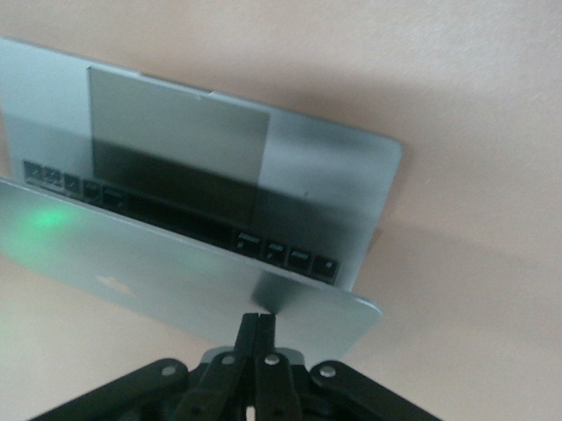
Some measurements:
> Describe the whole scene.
A partly open silver laptop with black keys sits at an angle on a plain, pale tan surface. A black gripper reaches in from the bottom of the view, near the edge of the laptop's lid. A soft green glow shows on the lid at the left.
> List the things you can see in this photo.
Silver laptop, black gripper, pale tan surface
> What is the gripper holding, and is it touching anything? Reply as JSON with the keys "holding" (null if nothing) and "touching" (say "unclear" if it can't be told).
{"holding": null, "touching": "unclear"}
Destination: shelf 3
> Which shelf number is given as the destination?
The destination is shelf 3.
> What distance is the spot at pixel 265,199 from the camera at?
23.2 centimetres or so.
